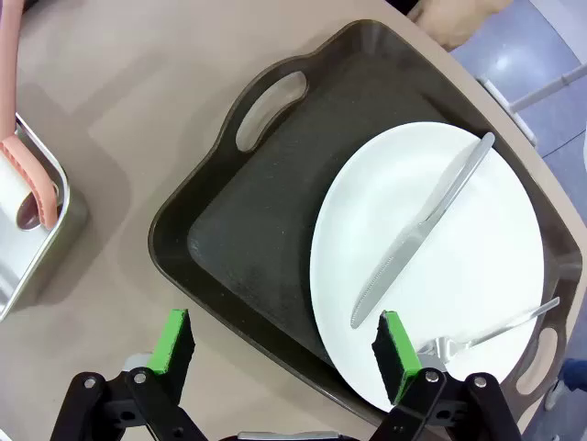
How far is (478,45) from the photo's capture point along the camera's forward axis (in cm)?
129.6

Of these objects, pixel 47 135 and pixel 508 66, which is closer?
pixel 47 135

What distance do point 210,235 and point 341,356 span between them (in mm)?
131

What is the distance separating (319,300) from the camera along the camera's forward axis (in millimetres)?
229

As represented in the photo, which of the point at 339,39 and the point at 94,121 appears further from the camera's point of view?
the point at 339,39

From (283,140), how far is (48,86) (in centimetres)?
22.4

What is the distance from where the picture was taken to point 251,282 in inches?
9.44

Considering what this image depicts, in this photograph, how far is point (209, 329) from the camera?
0.754 feet

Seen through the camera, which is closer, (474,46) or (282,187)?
(282,187)

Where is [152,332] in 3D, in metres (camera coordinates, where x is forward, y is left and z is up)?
(0.220, 0.105, -0.078)

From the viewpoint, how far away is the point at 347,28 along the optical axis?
25.7cm

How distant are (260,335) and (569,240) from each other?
0.366 m

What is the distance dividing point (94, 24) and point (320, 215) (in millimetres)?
282

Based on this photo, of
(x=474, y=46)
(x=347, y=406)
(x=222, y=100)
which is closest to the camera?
(x=347, y=406)

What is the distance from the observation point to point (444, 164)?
276mm

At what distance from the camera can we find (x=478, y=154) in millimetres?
270

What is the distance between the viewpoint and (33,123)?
21.4 cm

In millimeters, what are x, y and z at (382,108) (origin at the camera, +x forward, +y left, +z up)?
(281, -79, 106)

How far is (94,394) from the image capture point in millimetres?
76

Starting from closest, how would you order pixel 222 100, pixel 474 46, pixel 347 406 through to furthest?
pixel 347 406 → pixel 222 100 → pixel 474 46

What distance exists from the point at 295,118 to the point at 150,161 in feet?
0.396

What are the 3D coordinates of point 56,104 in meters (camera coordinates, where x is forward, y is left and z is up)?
(0.221, 0.208, 0.105)

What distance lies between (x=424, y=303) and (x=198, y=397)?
0.643 ft
